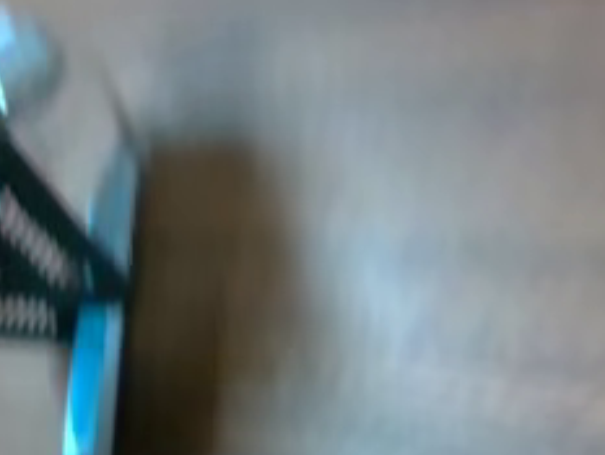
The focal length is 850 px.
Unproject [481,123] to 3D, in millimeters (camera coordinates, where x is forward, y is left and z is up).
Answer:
(309, -61, 35)

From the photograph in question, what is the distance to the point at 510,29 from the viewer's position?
316 mm

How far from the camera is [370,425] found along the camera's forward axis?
0.956 ft

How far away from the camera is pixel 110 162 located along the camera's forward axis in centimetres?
41.4

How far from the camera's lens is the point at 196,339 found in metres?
0.348

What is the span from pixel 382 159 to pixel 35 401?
204 mm

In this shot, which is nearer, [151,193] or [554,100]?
[554,100]

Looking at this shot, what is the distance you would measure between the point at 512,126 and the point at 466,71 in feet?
0.103

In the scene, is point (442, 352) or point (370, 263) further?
point (370, 263)

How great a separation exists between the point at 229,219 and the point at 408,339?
0.103 m

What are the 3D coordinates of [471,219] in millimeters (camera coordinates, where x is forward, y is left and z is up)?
(298, -56, 2)

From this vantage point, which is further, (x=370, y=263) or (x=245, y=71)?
(x=245, y=71)

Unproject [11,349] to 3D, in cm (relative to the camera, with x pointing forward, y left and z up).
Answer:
(41.6, 15.0, -6.2)

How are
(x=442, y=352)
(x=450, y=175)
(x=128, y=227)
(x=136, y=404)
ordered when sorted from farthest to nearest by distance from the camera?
(x=128, y=227), (x=136, y=404), (x=450, y=175), (x=442, y=352)

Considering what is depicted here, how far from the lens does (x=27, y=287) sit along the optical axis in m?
0.304

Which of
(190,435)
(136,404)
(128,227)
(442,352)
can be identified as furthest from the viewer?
(128,227)

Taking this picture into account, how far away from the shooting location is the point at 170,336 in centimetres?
35.7

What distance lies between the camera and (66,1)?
49.2 centimetres

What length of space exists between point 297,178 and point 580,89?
0.362 ft

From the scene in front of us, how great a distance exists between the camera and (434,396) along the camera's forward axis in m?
0.282

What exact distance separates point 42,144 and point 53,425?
0.161m

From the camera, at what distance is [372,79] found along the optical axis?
34.3 centimetres

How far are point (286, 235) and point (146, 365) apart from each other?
0.086 metres
